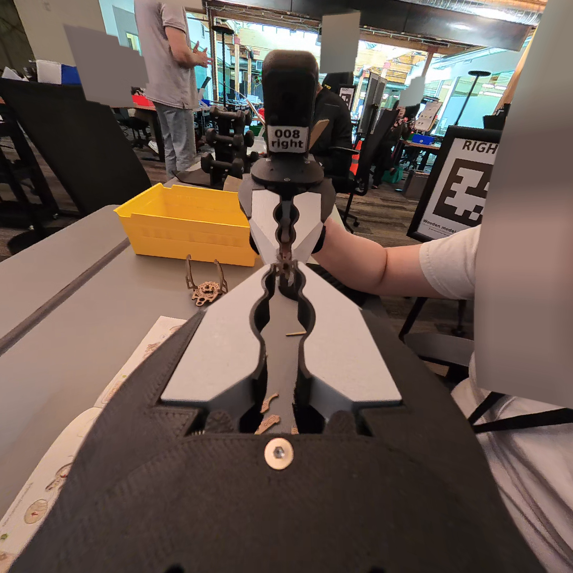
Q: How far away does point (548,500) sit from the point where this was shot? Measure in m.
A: 0.257 m
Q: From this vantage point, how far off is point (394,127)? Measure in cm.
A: 348.9 cm
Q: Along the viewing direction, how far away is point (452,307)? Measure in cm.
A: 180.2 cm
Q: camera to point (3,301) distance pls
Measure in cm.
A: 38.6 cm
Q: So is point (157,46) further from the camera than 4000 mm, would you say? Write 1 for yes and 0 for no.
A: 0
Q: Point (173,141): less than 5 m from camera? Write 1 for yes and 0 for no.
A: 1
